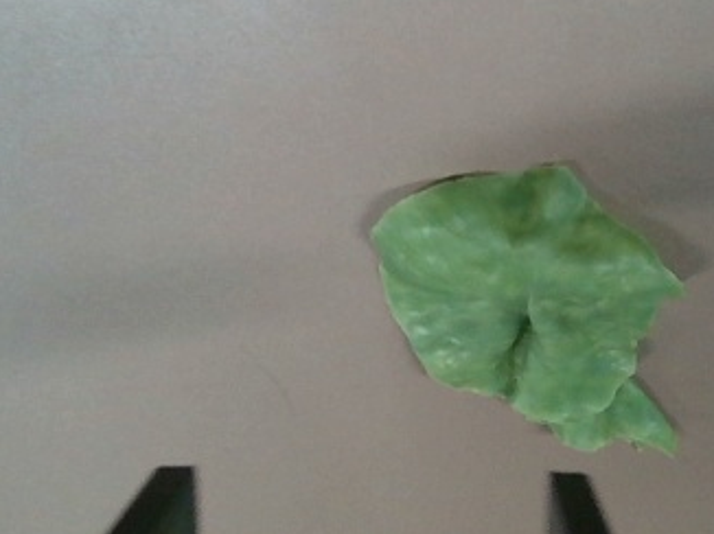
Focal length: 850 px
Edge to edge, the leaf spans 101 mm.
Seen from the camera, the leaf lies at a depth of 309 mm.
